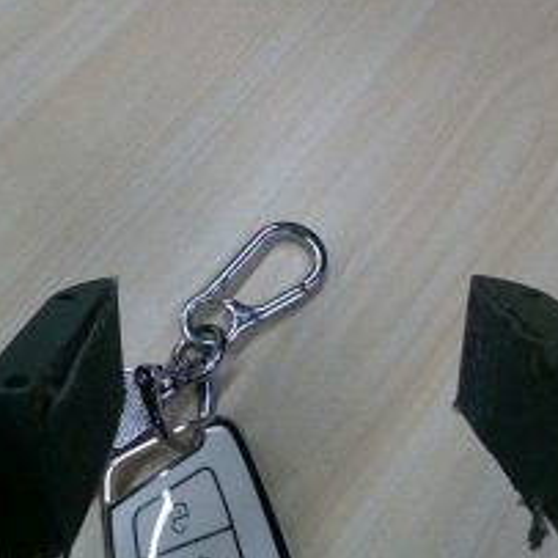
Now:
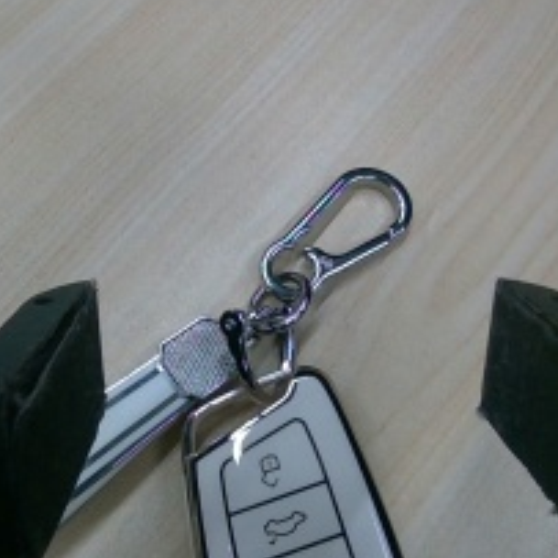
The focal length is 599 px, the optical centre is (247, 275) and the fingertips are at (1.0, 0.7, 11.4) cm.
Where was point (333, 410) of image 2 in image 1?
[242, 459]
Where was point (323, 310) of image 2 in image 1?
[241, 359]
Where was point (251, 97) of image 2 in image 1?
[179, 155]
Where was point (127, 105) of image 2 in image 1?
[63, 165]
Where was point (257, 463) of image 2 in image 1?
[168, 510]
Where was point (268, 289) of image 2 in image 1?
[187, 342]
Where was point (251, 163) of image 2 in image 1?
[178, 219]
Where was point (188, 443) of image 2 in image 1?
[106, 492]
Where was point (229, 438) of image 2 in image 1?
[144, 487]
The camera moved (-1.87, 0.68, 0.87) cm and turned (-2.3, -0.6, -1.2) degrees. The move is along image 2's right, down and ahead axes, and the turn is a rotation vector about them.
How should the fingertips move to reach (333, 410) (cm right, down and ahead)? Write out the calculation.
Same point in image 1: (242, 459)
Lens distortion: small
Without the rotation = (242, 459) rotated by (2.3, 0.6, 1.2) degrees = (245, 433)
Shift in x = 245 − 333 = -88 px
Pixels from centre = 245 − 247 = -2 px
Depth = (focal length × move right − pixels from centre × move ahead) / shift = (599 × (-1.87) − (-2) × 0.87) / (-88) = (-1120.13 − (-1.74)) / (-88) = -1118.39 / (-88) = 12.7 cm
Right of the camera = (x − centre x) × depth / focal length = (333 − 247) × 12.7 / 599 = 1.8 cm
Down from the camera = (y − centre y) × depth / focal length = (410 − 275) × 12.7 / 599 = 2.9 cm
From the fingertips = (right, down, depth) − fingertips = (1.8, 2.9, 12.7) − (1.0, 0.7, 11.4) = (0.8, 2.2, 1.3) cm
Between the fingers? no
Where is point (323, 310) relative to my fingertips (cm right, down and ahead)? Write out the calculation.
Same point in image 1: (241, 359)
Lens distortion: small
Without the rotation = (241, 359) rotated by (2.3, 0.6, 1.2) degrees = (246, 335)
Shift in x = 246 − 323 = -77 px
Pixels from centre = 246 − 247 = -1 px
Depth = (focal length × move right − pixels from centre × move ahead) / shift = (599 × (-1.87) − (-1) × 0.87) / (-77) = (-1120.13 − (-0.87)) / (-77) = -1119.26 / (-77) = 14.5 cm
Right of the camera = (x − centre x) × depth / focal length = (323 − 247) × 14.5 / 599 = 1.8 cm
Down from the camera = (y − centre y) × depth / focal length = (310 − 275) × 14.5 / 599 = 0.8 cm
From the fingertips = (right, down, depth) − fingertips = (1.8, 0.8, 14.5) − (1.0, 0.7, 11.4) = (0.8, 0.1, 3.1) cm
Between the fingers? no
